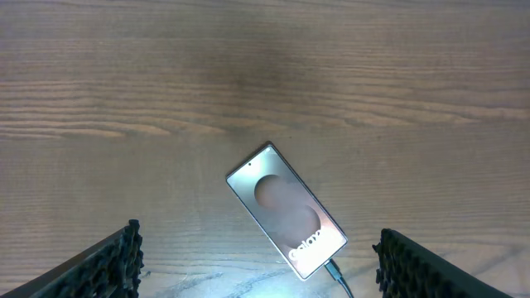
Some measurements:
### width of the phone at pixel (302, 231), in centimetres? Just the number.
7.9

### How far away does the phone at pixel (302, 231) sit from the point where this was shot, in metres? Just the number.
0.345

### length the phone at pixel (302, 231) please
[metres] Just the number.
0.165

